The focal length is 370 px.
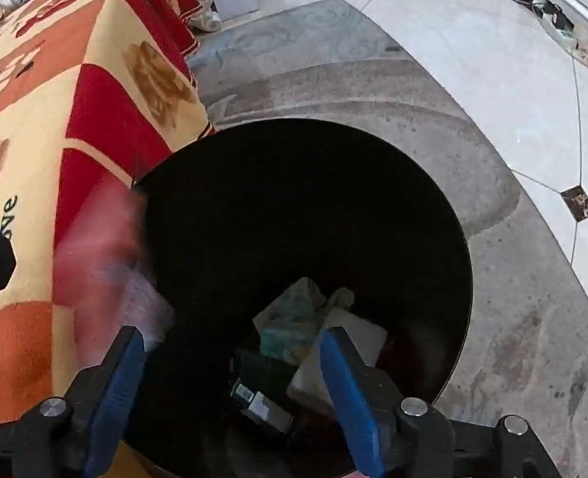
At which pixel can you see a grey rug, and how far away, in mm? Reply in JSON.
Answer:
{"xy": [520, 296], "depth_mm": 587}

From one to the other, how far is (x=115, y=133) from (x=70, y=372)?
8.75 inches

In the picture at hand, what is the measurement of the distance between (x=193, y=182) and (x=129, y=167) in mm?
115

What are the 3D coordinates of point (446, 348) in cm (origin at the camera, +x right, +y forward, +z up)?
(7.1, 15.2, -4.8)

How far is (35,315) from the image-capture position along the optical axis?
0.164 m

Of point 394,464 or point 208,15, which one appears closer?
point 394,464

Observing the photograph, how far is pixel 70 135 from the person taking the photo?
243 millimetres

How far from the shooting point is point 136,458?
0.591 ft

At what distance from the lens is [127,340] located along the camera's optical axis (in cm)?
9.8

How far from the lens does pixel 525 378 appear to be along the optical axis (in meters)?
0.514

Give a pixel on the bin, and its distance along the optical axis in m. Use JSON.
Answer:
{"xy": [312, 189], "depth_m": 0.245}

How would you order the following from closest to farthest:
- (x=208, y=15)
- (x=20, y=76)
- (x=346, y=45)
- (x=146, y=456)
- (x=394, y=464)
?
(x=394, y=464) < (x=146, y=456) < (x=20, y=76) < (x=346, y=45) < (x=208, y=15)

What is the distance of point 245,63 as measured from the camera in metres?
1.054

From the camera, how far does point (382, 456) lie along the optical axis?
0.068 m

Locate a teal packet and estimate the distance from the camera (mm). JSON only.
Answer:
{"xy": [288, 319], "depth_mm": 345}

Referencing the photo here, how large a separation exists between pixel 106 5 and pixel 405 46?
0.884 metres

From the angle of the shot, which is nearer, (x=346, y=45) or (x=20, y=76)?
(x=20, y=76)

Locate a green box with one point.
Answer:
(259,396)

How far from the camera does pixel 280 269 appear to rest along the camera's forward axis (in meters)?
0.335

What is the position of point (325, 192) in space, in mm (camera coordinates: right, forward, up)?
(21, 244, 31)

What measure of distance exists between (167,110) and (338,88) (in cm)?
57.2

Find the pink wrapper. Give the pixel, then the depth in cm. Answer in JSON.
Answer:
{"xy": [104, 254], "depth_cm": 21.6}
